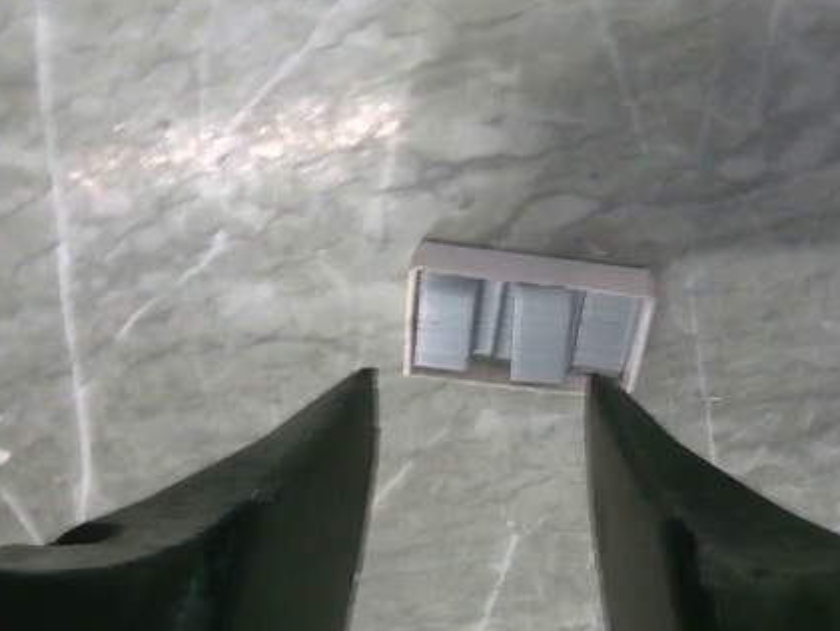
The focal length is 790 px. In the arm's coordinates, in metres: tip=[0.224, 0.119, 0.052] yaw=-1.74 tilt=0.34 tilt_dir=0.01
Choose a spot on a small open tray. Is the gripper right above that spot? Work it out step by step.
Small open tray: pixel (531, 318)
Where the gripper would land: (493, 300)
Error right in the image ≈ 0.008 m
Error up in the image ≈ -0.005 m
Image right, in the arm's axes = (cos(yaw), sin(yaw)) = (cos(-1.74), sin(-1.74)) = (-0.168, -0.986)
Image up, in the arm's axes = (-sin(yaw), cos(yaw)) = (0.986, -0.168)
Move = error right × image right + error up × image up = 0.008 × (-0.168, -0.986) + (-0.005) × (0.986, -0.168) = (-0.006, -0.007) m
Target = tip + move = (0.224, 0.119) + (-0.006, -0.007) = (0.218, 0.112) m
Length of the move = √((-0.006)² + (-0.007)²) = 0.009 m
Lined up (within 0.02 m)? 0.009 < 0.02, so yes
